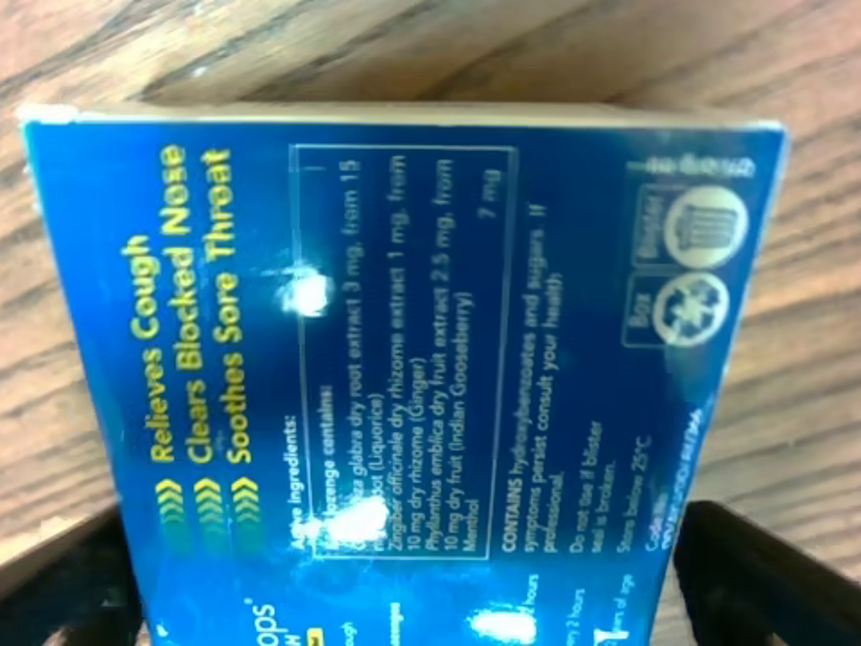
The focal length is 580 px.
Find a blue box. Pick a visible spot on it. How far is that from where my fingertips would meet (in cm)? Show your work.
Where the fingertips would meet: pixel (407, 534), depth ≈ 9.5 cm
Blue box: pixel (408, 295), depth ≈ 6.6 cm
Forward = object depth - fingertip depth = 6.6 - 9.5 = -2.9 cm
Right of the fingertips ≈ 0.0 cm
Down from the fingertips ≈ -3.8 cm
Total distance = √(forward² + right² + down²) = √((-2.9)² + 0.0² + (-3.8)²) = 4.8 cm
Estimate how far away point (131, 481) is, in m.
0.08
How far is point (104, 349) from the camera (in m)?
0.07
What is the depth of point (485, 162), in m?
0.06
